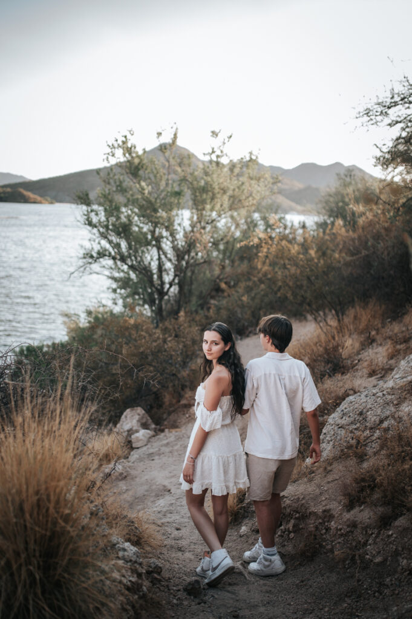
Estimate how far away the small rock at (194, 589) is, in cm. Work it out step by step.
Opposite edges: (183, 588), (202, 588)
Real size ≈ 13.0 cm
Apparent size = 202 - 183 = 19 px
Focal length ≈ 480 px
Distance from the camera = focal length * real size / apparent size = 480 * 13.0 / 19 = 328.4 cm
